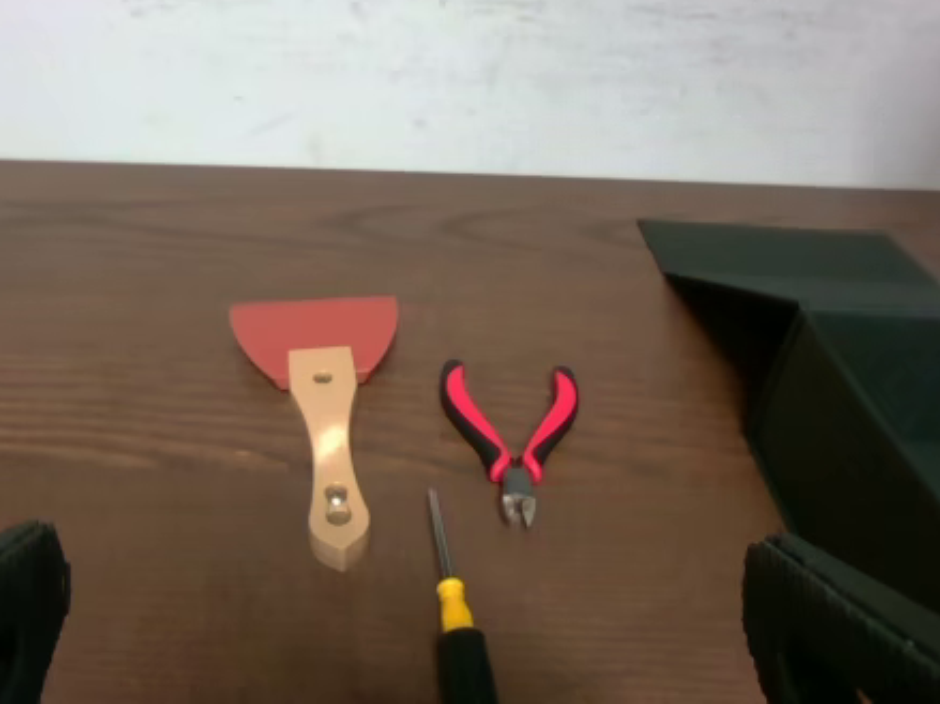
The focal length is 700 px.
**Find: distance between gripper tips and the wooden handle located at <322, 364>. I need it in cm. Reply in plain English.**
The wooden handle located at <322, 364> is located 27.5 cm from the end effector's fingertips.

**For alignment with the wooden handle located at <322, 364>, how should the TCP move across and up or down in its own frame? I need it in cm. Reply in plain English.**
The sideways and vertical offset from the gripper's axis to the wooden handle located at <322, 364> is 4.6 cm left and 11.0 cm down.

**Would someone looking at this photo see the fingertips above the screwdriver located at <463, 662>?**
Yes.

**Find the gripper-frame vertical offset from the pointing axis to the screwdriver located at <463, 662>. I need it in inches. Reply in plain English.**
The TCP, moving up or down in gripper coordinates to center on the screwdriver located at <463, 662>, needs to go 5.5 in down.

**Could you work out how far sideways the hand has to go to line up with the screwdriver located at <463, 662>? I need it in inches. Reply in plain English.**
The horizontal offset in the image from the tool tip to the screwdriver located at <463, 662> is 0.8 in right.

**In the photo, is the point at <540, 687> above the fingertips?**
No.

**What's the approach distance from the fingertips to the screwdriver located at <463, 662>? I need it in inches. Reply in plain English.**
The axial distance from the jaws to the screwdriver located at <463, 662> is 3.6 in.

